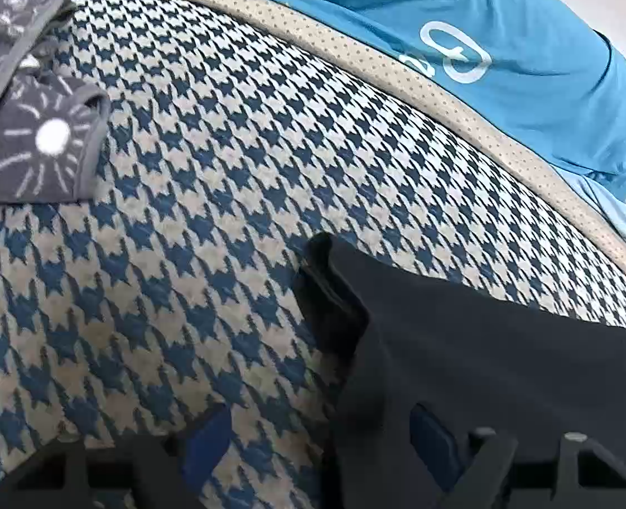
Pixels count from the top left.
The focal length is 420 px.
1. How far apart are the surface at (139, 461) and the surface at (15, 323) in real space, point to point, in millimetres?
~115 mm
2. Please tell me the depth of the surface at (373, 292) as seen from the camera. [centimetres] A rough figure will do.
~20 cm
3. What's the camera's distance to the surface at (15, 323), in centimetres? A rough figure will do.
~14 cm
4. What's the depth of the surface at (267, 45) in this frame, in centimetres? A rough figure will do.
~33 cm
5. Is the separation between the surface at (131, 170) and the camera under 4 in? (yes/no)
no
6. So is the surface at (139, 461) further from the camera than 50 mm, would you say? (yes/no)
yes
